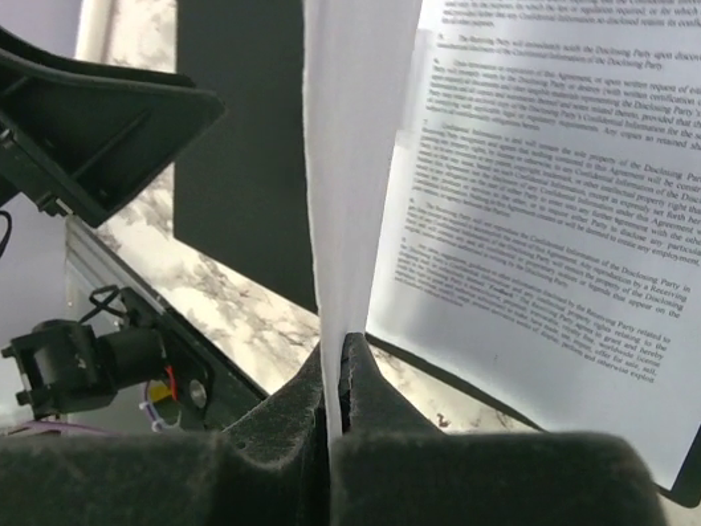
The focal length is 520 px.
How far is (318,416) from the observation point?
0.085m

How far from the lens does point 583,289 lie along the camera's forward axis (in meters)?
0.257

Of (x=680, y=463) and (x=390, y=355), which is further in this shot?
(x=390, y=355)

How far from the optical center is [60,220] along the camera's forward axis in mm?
755

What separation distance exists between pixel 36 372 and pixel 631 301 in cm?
50.0

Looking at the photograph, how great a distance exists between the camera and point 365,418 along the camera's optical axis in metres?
0.083

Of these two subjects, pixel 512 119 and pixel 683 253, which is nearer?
pixel 683 253

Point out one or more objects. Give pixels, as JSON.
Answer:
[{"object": "top sheet", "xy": [350, 154]}]

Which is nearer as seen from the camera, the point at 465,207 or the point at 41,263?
the point at 465,207

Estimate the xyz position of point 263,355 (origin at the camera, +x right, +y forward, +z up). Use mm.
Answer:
(-78, 468, -84)

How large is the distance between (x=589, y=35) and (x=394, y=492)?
0.870ft

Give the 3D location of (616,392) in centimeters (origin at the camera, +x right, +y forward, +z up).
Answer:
(13.3, 25.2, -6.5)

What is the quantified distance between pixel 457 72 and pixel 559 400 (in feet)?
0.620

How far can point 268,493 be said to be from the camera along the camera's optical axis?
0.149ft

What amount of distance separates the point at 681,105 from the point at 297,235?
0.881 feet

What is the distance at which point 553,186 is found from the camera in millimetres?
262

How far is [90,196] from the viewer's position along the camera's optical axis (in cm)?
23.5

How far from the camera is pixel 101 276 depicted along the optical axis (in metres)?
0.699
